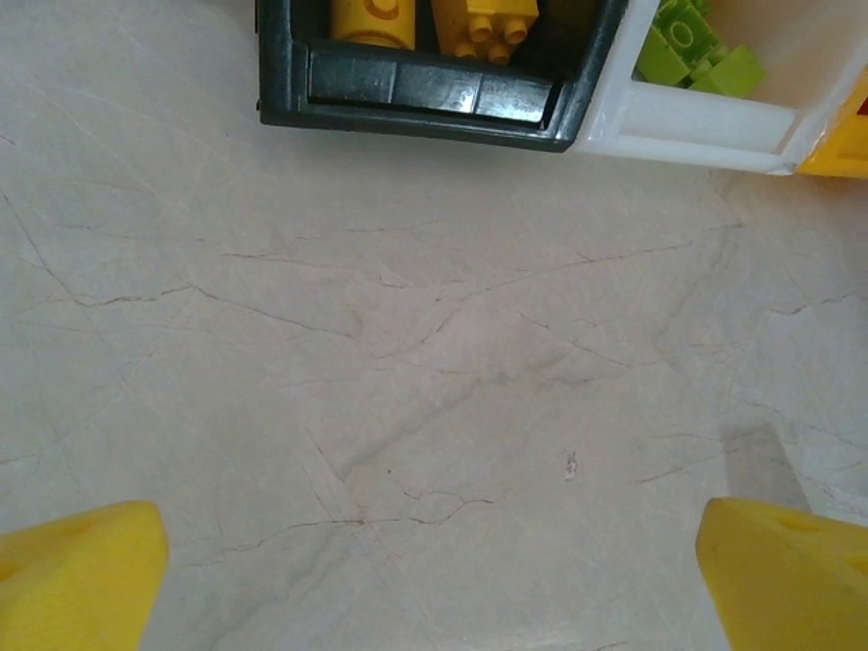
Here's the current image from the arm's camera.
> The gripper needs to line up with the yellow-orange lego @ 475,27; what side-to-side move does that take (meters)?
0.019 to the right
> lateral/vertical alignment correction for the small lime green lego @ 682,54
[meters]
0.125 to the right and 0.079 up
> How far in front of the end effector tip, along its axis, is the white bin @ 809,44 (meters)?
0.195
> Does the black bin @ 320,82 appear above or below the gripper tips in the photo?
above
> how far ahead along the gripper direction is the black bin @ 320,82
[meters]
0.123
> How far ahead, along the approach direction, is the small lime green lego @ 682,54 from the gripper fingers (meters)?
0.220
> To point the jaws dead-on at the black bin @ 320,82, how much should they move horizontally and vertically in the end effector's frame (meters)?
0.035 to the left and 0.068 up
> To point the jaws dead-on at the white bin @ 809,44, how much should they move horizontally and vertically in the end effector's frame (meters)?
0.168 to the right and 0.083 up
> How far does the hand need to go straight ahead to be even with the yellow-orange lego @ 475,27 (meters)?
0.170
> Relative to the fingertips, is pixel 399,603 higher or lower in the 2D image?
lower
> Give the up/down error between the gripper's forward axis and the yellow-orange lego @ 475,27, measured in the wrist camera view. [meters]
0.087 up
